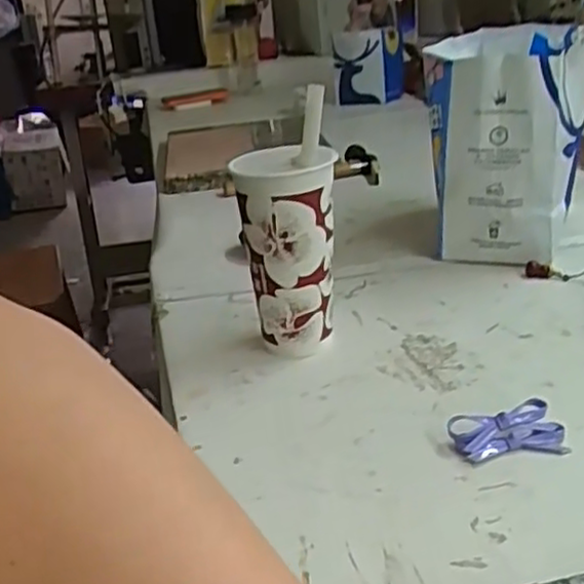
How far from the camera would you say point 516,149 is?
74.9 centimetres

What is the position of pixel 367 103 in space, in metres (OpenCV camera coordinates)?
(0.172, -0.429, 1.735)

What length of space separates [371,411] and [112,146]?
6.159 ft

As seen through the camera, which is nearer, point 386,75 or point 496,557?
point 496,557

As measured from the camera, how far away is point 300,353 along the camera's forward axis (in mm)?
657

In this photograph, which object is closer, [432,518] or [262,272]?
[432,518]

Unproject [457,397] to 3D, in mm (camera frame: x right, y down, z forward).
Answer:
(129, 83, 588)

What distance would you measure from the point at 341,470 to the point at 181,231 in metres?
0.598

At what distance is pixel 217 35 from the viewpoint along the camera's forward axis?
6.846 ft

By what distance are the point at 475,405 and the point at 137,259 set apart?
2.076 metres

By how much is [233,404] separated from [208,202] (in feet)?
1.968

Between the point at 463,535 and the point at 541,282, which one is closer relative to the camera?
the point at 463,535

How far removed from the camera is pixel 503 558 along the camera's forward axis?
0.429 metres

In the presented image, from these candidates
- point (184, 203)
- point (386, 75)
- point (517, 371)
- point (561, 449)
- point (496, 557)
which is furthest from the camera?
point (386, 75)

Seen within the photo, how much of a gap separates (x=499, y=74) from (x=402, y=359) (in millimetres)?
293

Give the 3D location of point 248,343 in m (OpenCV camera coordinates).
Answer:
(-0.040, 0.048, 0.693)

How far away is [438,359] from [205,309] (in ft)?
0.843

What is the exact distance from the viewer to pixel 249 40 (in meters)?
2.051

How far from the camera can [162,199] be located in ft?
3.858

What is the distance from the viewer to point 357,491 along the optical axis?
1.603 feet

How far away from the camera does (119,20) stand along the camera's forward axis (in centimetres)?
223.7

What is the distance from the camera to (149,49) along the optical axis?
2312 mm

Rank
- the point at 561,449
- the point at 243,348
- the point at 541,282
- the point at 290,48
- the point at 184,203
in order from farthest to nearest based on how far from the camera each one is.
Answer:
the point at 290,48 → the point at 184,203 → the point at 541,282 → the point at 243,348 → the point at 561,449
